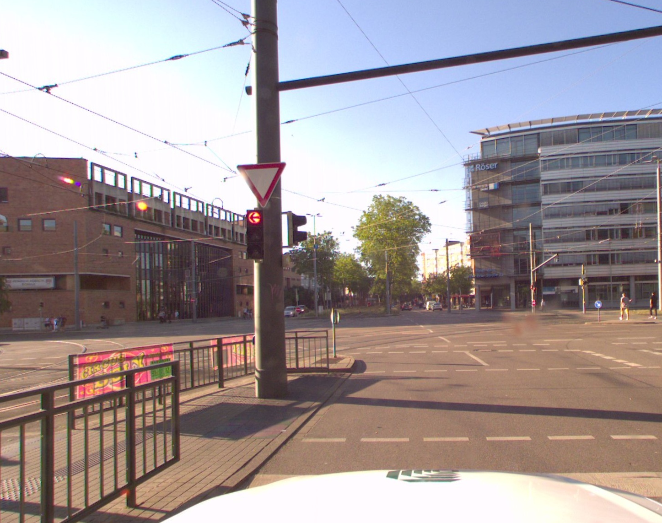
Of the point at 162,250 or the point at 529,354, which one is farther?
the point at 162,250

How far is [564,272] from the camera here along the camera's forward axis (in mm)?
54473

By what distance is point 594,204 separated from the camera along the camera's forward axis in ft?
177

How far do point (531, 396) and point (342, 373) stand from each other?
456cm

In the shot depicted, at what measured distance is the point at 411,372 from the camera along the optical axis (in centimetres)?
948

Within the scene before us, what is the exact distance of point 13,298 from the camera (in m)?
60.2

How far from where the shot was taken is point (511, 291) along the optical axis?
58.6m

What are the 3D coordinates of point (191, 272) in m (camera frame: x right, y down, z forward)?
(-20.50, 1.93, 73.97)

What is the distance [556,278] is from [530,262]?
32.0ft

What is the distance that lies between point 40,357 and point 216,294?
197 ft

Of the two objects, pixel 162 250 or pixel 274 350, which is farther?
pixel 162 250

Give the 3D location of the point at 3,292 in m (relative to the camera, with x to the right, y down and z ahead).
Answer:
(-33.89, 3.56, 55.13)

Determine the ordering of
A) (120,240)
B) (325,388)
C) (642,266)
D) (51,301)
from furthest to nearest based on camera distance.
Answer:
(120,240)
(51,301)
(642,266)
(325,388)

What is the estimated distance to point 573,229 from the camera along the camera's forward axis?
179 ft

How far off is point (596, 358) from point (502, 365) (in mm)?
3058

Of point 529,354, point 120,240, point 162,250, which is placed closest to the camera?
point 529,354

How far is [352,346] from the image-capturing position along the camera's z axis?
55.8 ft

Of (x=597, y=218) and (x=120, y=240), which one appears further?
(x=120, y=240)

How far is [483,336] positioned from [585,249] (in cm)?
4502

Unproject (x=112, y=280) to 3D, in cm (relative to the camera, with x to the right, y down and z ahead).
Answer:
(-2819, 279, 6655)

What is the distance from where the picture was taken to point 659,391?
630 centimetres

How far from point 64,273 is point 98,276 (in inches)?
343

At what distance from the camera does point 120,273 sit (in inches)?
2564
